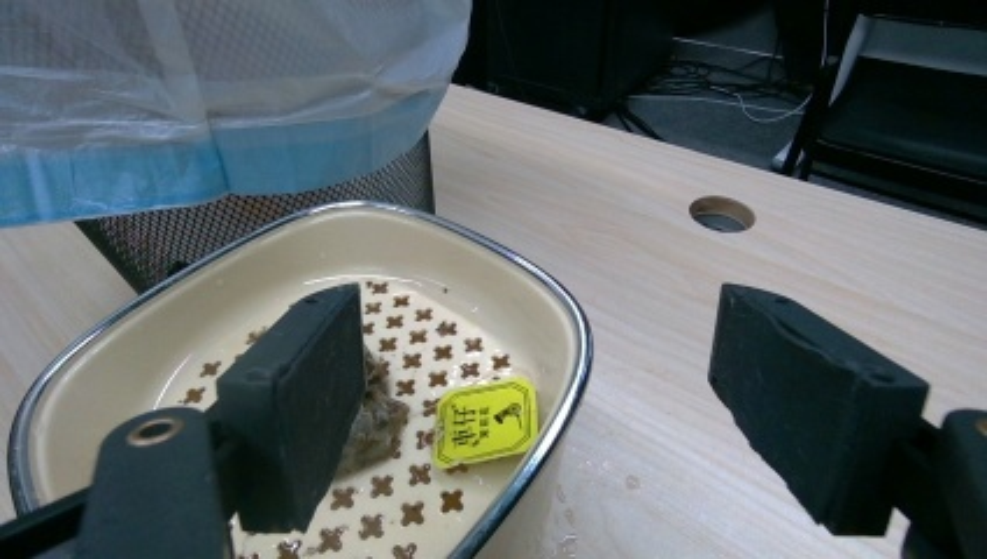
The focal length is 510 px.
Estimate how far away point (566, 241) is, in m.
0.39
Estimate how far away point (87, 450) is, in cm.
14.4
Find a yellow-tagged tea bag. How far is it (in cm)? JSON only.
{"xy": [466, 425], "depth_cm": 15.4}
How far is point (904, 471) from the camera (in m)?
0.06
